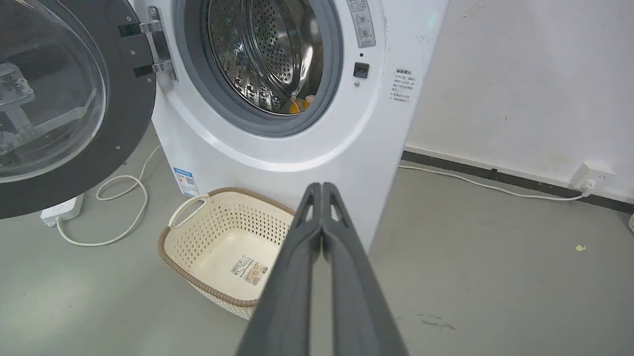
Operator: Checking: how far is the cream perforated basket @ [179, 243] from my camera right now (cm)? Answer in JSON.
Robot: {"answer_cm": 56}
Operator: Measure how far the white washing machine @ [357, 148] and the cream perforated basket @ [179, 243] are from each other. I need it in cm. Answer in JSON.
Robot: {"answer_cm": 46}
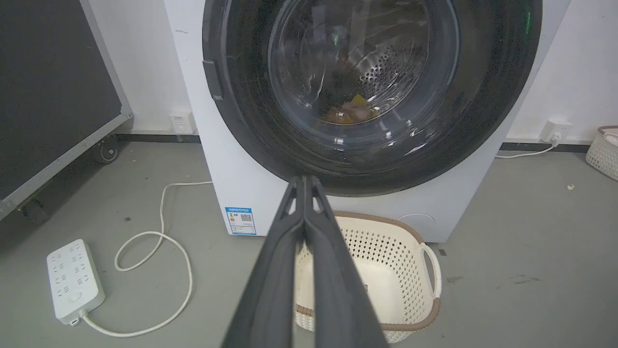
Operator: Checking: how far is the point at [186, 317] from my camera right now (cm)? Answer in JSON.
Robot: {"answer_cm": 53}
Operator: Measure how far the dark wheeled case @ [48, 97] and the steel drum @ [386, 72] are from each other. I need it in cm. Answer in JSON.
Robot: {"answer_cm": 101}
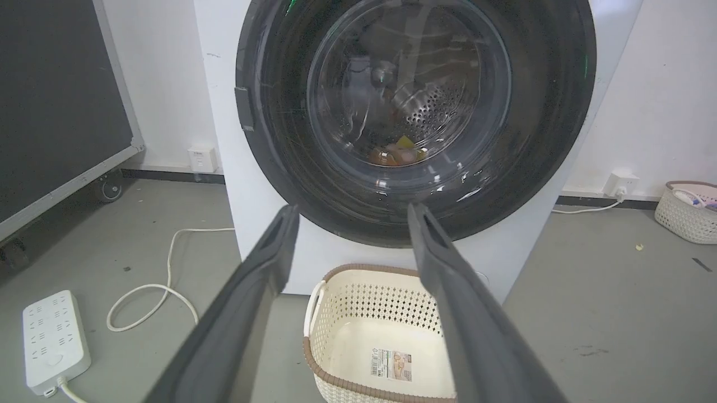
Operator: Checking: how far is the point at [585, 24] from my camera right now (cm)? Answer in JSON.
Robot: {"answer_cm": 31}
Operator: Measure how far the washing machine @ [247, 212] and the cream perforated basket @ [319, 290] are from each other. I need it in cm. Answer in JSON.
Robot: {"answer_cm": 21}
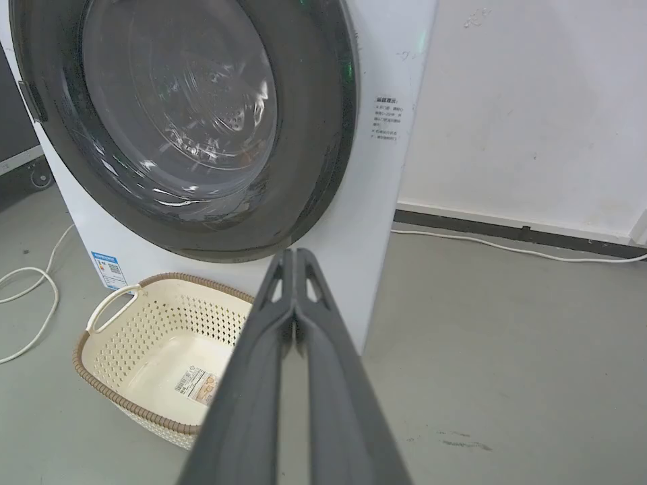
Operator: Checking: how far is the white wall @ [563, 101] from my camera right now (cm)? Answer in JSON.
Robot: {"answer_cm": 80}
Operator: Measure how far the point at [621, 157] and the white wall @ [563, 101] are from each other. I need it in cm. Answer in JSON.
Robot: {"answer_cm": 21}
